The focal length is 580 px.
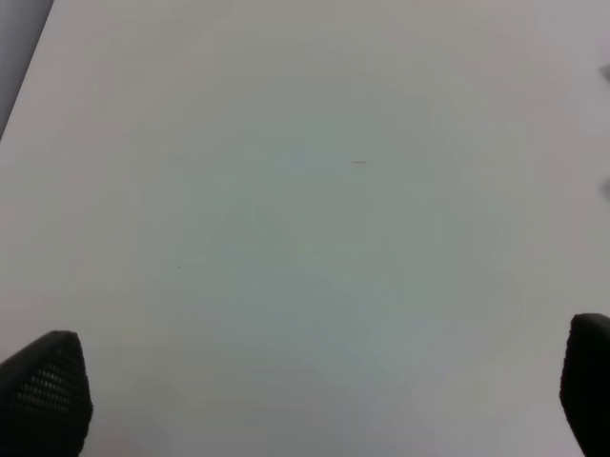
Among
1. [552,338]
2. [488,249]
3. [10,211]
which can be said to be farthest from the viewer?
[10,211]

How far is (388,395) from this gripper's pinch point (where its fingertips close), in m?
0.252

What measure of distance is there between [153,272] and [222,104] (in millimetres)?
164

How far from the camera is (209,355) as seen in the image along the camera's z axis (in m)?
0.374

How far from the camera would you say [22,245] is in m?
0.422

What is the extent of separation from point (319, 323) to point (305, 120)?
0.592 ft

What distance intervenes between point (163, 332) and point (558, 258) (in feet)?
0.893

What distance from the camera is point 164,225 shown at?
428mm

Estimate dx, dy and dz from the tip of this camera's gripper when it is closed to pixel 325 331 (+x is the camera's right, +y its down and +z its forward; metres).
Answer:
(0.008, 0.039, 0.260)

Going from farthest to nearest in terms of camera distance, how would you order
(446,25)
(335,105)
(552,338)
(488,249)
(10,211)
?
(446,25)
(335,105)
(10,211)
(488,249)
(552,338)

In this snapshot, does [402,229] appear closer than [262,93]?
Yes

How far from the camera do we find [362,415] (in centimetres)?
35.1

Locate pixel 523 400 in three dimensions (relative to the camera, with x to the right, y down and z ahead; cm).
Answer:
(13.0, 10.3, 35.3)

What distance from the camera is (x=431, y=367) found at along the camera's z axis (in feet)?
1.200

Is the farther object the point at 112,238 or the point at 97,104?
the point at 97,104

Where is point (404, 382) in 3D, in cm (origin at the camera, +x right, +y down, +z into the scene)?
(6.0, 9.4, 36.1)

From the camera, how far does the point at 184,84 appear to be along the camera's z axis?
506 millimetres

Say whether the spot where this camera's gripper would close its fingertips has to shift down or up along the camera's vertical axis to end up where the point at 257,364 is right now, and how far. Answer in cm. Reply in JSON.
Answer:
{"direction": "down", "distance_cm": 5.8}

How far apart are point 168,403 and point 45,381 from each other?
271mm

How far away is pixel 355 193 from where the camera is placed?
439 mm

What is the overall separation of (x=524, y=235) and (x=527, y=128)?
0.339 ft

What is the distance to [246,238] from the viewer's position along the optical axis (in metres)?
0.420

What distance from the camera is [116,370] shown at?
370 millimetres

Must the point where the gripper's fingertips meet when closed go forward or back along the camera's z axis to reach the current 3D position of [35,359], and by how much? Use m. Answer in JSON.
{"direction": "back", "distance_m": 0.018}

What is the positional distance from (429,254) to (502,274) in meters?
0.050

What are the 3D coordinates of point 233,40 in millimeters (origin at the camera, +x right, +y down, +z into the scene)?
(-67, -173, 534)

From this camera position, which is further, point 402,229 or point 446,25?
point 446,25
